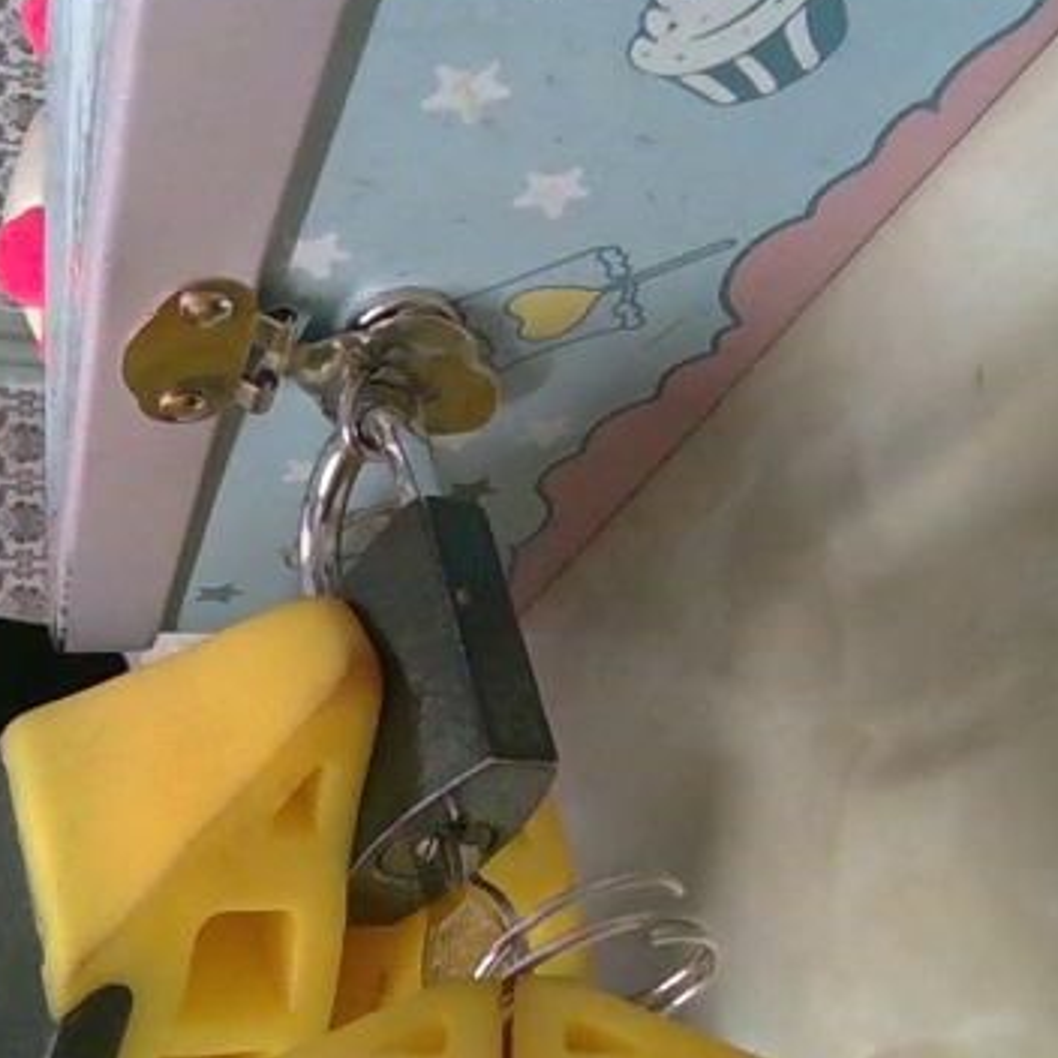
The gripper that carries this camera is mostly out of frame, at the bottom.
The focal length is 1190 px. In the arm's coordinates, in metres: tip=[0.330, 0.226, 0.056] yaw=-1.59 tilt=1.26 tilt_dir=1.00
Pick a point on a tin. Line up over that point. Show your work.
Tin: at (822, 250)
Going straight down, the gripper lands at: (949, 984)
Error right in the image ~ -0.009 m
Error up in the image ~ 0.073 m
Image right, in the arm's axes = (cos(yaw), sin(yaw)) = (cos(-1.59), sin(-1.59)) = (-0.019, -1.000)
Image up, in the arm's axes = (-sin(yaw), cos(yaw)) = (1.000, -0.019)
Move = error right * image right + error up * image up = -0.009 * (-0.019, -1.000) + 0.073 * (1.000, -0.019) = (0.073, 0.008) m
Goal = tip + move = (0.330, 0.226) + (0.073, 0.008) = (0.403, 0.234) m
Distance to move = sqrt(0.073**2 + 0.008**2) = 0.073 m
Already lined up (within 0.02 m)? 0.073 >= 0.02, so no
